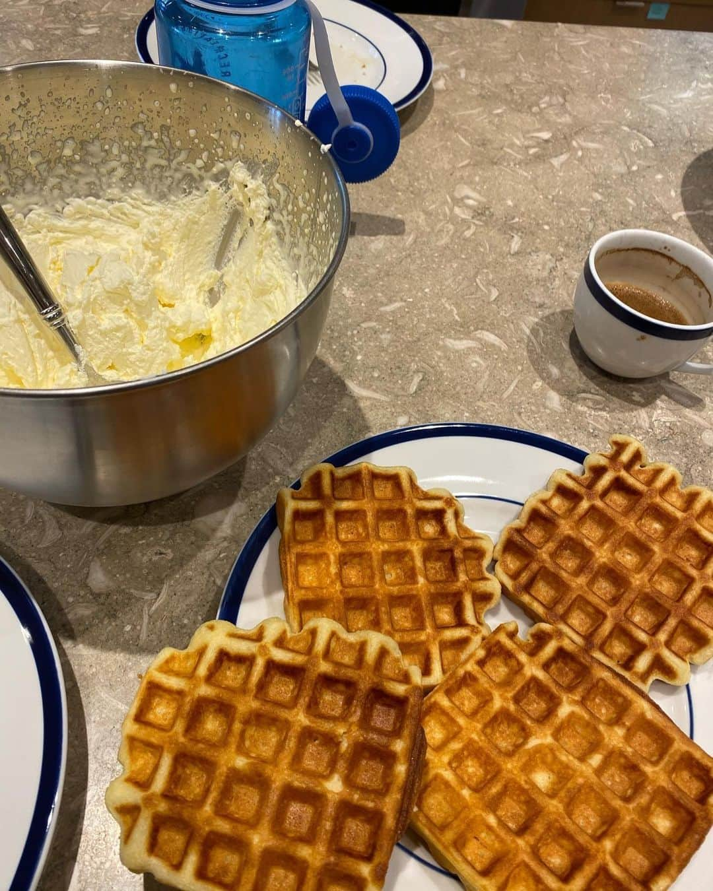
Need the closer of point 574,754 and the blue bottle lid located at 359,135 to the camera. Looks like point 574,754.
Compare the depth of point 618,607 and point 542,199. Which is farther? Point 542,199.
How far apart are point 542,199 and the blue bottle lid located at 359,135 in real space, point to point? No need to be exact. Estimated: 170 mm.
depth from camera for point 94,206
No need to be exact. About 534 mm from the camera.
